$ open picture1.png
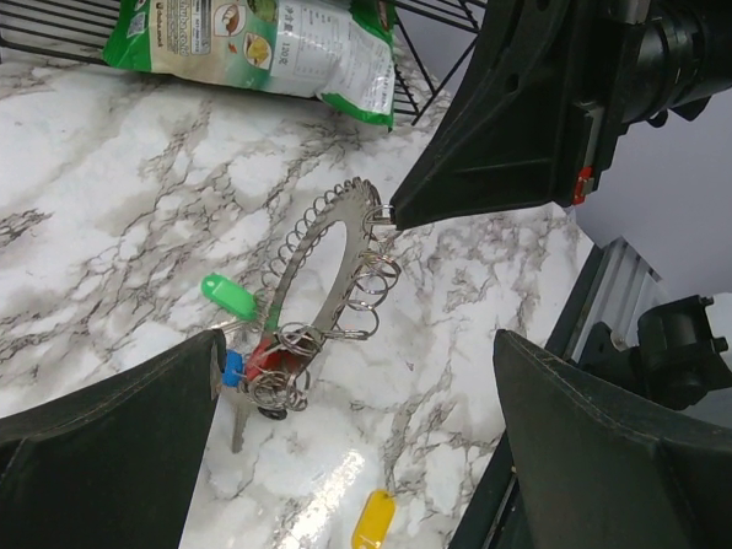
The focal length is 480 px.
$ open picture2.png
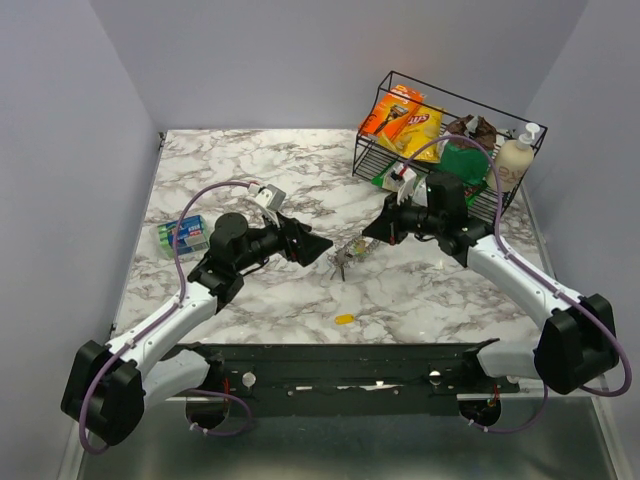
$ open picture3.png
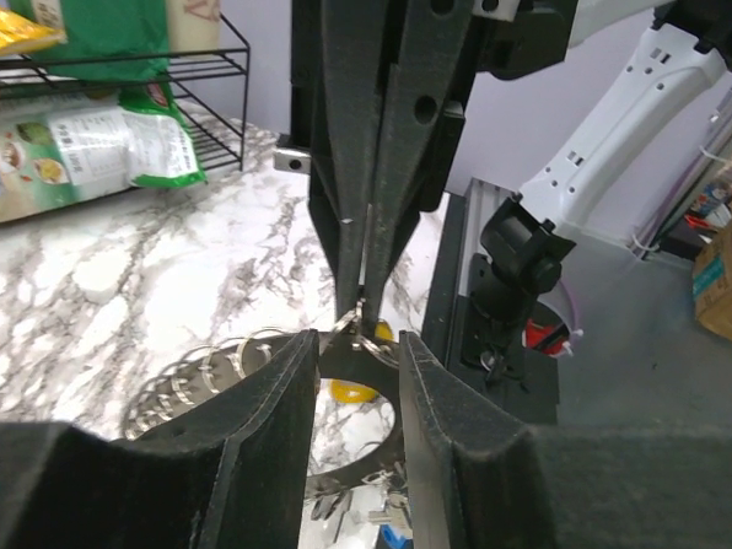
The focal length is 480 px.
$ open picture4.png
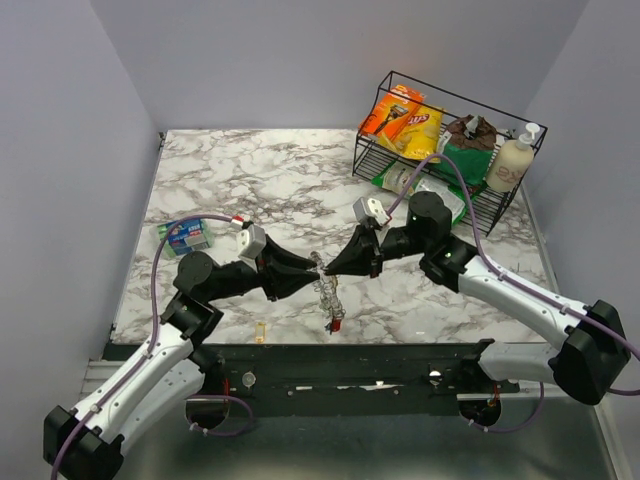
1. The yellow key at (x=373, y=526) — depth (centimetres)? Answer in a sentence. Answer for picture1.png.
The yellow key at (x=373, y=526) sits about 33.9 cm away.
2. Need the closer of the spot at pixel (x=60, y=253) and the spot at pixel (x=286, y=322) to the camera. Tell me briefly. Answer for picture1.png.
Should be the spot at pixel (x=60, y=253).
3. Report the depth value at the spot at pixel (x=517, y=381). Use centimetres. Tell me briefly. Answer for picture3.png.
Maybe 51.3 cm.
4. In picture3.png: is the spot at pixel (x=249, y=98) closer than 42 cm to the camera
No.
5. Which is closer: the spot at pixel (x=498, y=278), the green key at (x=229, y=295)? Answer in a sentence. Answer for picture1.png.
That's the green key at (x=229, y=295).
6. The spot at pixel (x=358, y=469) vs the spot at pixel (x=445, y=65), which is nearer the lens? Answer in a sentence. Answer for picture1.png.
That's the spot at pixel (x=358, y=469).
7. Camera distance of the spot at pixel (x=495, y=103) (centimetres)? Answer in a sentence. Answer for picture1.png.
It's about 21.0 cm away.
